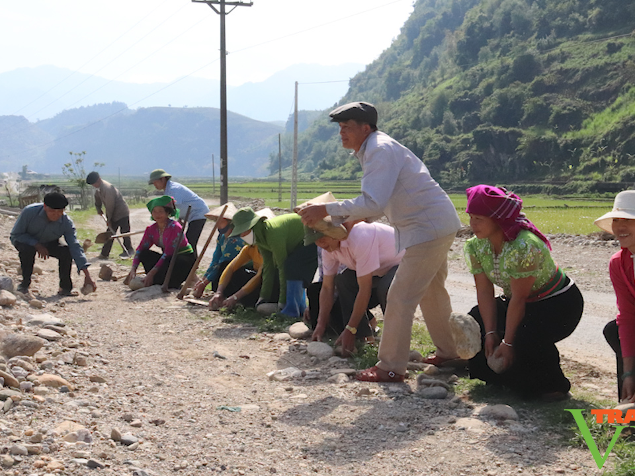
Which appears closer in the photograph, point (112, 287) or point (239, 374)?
point (239, 374)

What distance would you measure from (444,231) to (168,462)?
2.26 metres

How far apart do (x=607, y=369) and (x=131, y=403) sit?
11.7 feet

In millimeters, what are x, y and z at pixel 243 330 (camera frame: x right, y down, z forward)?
(-754, 935, 7129)

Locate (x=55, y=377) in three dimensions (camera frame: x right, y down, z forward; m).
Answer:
(-1.79, 0.95, 4.78)

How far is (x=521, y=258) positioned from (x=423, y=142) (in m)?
74.0

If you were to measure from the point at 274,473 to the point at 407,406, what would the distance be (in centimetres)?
122

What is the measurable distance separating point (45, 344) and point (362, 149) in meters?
3.14

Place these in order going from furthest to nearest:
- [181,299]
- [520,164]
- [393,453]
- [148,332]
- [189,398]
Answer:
[520,164], [181,299], [148,332], [189,398], [393,453]

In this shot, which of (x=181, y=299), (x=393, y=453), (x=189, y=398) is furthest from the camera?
(x=181, y=299)

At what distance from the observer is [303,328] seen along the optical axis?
21.6 ft

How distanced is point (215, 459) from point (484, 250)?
6.74ft

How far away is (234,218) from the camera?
7.14m

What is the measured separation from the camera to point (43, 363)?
5200 millimetres

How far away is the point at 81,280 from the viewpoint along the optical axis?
10484mm

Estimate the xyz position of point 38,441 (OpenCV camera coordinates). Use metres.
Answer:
(-1.44, 1.06, 3.62)

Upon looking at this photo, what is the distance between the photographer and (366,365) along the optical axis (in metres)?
5.47

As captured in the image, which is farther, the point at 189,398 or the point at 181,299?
the point at 181,299

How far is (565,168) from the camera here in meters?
59.9

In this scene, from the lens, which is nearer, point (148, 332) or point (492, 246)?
point (492, 246)

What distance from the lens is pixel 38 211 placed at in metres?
8.78

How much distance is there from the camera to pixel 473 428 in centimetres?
401

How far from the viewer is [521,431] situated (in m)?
3.95
